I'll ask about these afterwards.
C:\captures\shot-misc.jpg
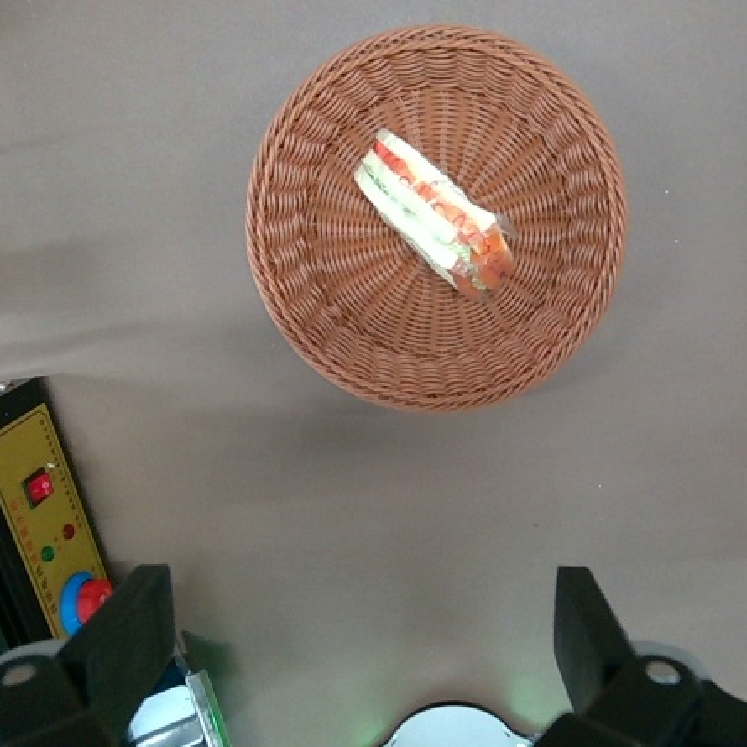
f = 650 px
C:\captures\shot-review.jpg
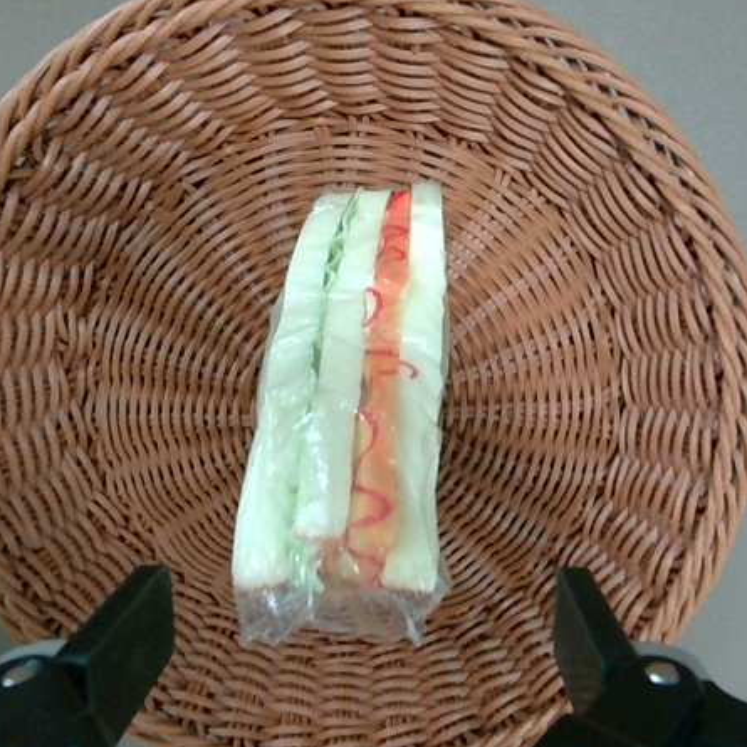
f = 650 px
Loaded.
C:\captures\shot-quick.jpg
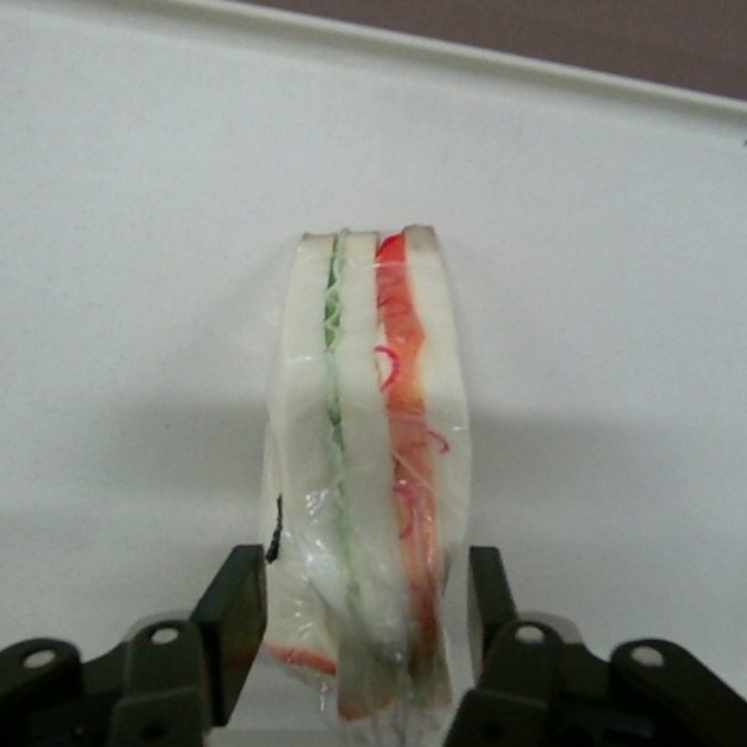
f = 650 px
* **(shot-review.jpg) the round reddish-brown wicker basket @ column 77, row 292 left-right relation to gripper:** left
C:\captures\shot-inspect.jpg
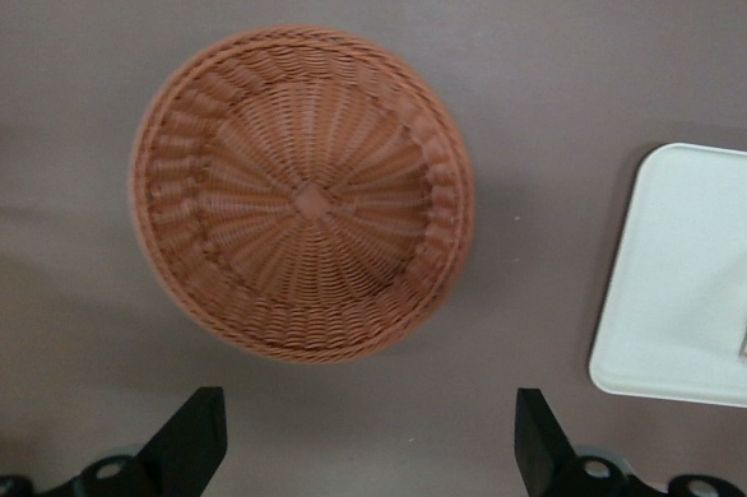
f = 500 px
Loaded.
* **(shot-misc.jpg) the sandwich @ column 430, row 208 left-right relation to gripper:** right
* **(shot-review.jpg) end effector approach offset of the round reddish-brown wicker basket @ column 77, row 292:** 10.6 cm
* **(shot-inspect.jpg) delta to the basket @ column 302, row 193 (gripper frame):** left: 8.8 cm / up: 4.3 cm / forward: 31.3 cm
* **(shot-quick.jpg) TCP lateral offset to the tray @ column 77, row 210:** left: 9.7 cm
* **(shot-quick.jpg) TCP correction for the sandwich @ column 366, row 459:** left: 0.0 cm / up: 3.0 cm
